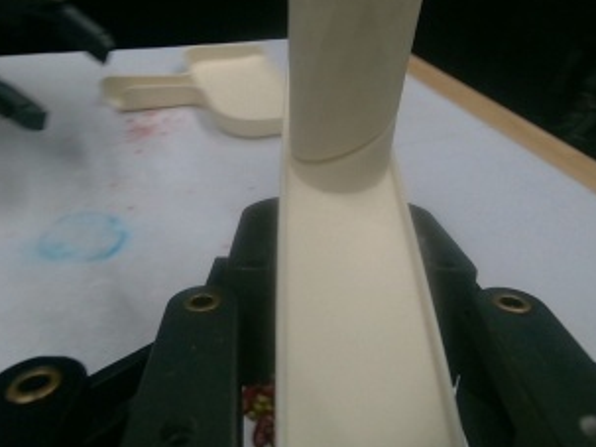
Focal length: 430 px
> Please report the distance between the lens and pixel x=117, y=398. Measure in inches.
Looks like 2.6in.
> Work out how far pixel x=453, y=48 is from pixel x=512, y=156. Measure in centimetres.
I'd say 107.9cm.
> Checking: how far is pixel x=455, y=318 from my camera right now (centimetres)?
The camera is 7.8cm from pixel x=455, y=318.
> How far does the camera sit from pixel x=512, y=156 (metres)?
It's 0.395m away.
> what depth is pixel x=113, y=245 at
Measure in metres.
Depth: 0.256m.
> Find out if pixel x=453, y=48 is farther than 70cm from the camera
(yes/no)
yes
